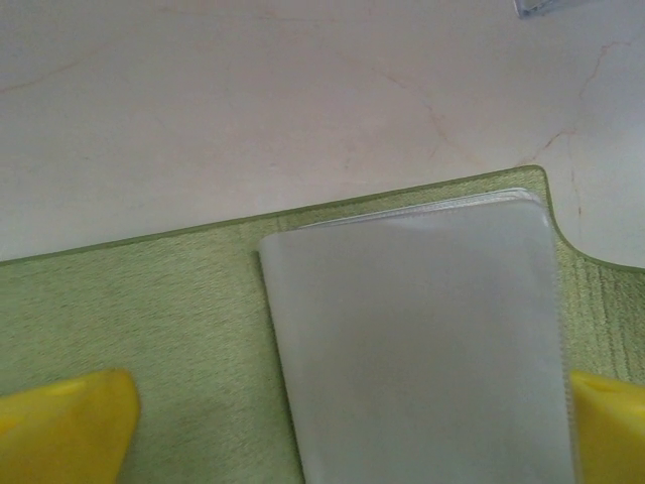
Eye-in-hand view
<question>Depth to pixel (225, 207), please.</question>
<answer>approximately 0.109 metres</answer>
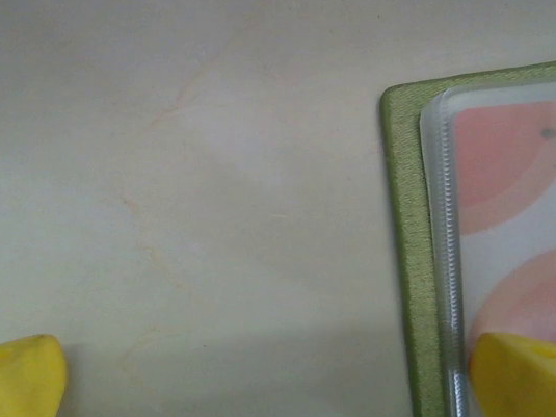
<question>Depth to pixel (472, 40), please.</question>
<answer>approximately 0.099 metres</answer>
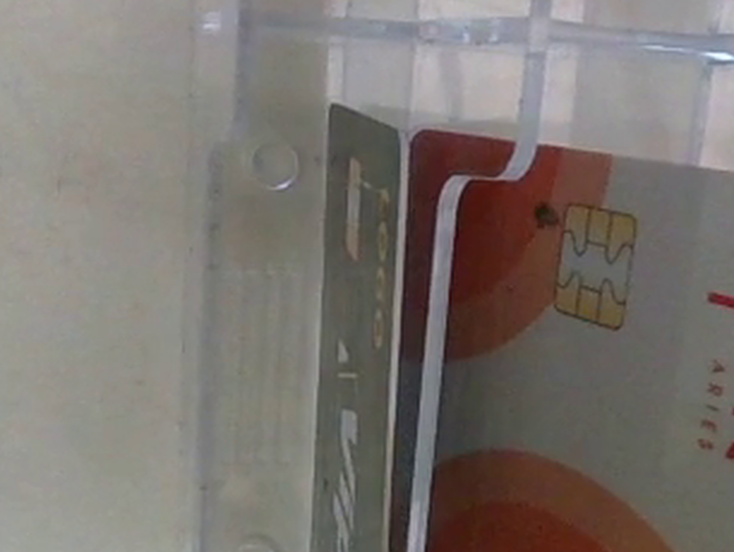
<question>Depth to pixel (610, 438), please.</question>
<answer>approximately 0.088 metres</answer>
